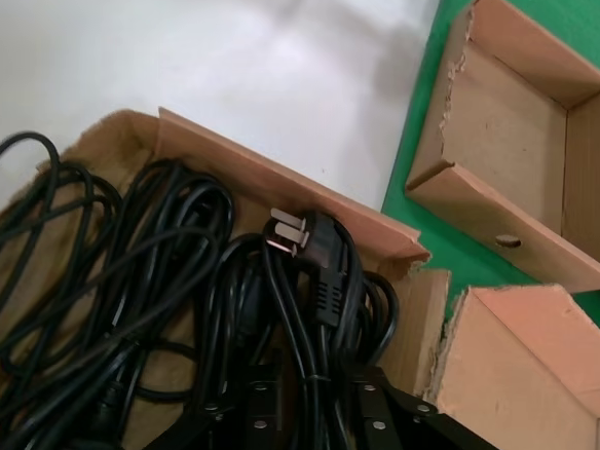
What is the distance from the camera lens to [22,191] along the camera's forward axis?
20.6cm

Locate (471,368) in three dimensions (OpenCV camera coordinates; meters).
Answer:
(0.106, 0.089, 0.250)

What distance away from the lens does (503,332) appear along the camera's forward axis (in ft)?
0.902

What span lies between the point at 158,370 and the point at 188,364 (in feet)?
0.053

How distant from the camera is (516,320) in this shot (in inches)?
10.68

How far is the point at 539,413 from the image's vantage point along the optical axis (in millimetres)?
276

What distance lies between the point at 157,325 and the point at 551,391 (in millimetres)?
275

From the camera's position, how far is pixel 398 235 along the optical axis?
25.5 centimetres

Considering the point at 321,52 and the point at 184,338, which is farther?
the point at 321,52

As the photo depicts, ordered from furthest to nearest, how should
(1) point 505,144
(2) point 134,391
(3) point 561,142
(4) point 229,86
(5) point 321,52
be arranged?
(3) point 561,142, (1) point 505,144, (5) point 321,52, (4) point 229,86, (2) point 134,391

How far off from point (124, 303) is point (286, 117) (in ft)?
0.630

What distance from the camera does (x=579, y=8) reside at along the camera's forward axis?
0.578 meters

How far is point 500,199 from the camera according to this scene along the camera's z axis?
11.12 inches

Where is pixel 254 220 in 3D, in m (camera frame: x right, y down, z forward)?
(-0.030, -0.003, 0.269)

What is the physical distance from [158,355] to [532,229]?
266 mm

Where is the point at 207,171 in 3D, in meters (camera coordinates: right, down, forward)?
(-0.059, -0.034, 0.256)

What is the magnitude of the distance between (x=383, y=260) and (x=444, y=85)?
170 millimetres

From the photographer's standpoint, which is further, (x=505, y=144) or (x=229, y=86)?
(x=505, y=144)

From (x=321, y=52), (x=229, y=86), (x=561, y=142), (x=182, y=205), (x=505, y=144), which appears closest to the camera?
(x=182, y=205)

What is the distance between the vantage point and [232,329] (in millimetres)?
208

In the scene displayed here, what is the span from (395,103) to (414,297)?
20.0cm

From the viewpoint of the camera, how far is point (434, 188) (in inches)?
11.80

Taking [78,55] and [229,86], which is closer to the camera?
[78,55]
